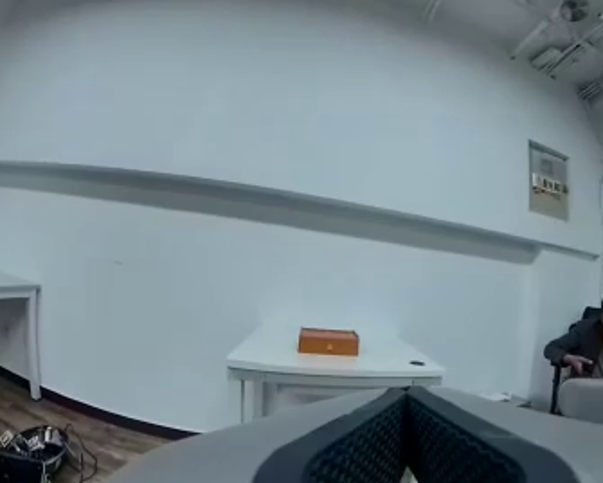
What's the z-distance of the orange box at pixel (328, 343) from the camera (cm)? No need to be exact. The orange box at pixel (328, 343) lies at roughly 112 cm from the camera.
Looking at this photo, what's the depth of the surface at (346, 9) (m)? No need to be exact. The range from the camera to the surface at (346, 9) is 1.67 m.
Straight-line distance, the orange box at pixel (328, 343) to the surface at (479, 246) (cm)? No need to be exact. The estimated distance from the surface at (479, 246) to the orange box at pixel (328, 343) is 125 cm.
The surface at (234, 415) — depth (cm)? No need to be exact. Along the camera's viewing axis, the surface at (234, 415) is 95 cm out.
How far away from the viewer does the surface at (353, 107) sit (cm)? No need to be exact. The depth of the surface at (353, 107) is 156 cm.
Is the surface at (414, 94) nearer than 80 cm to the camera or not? no
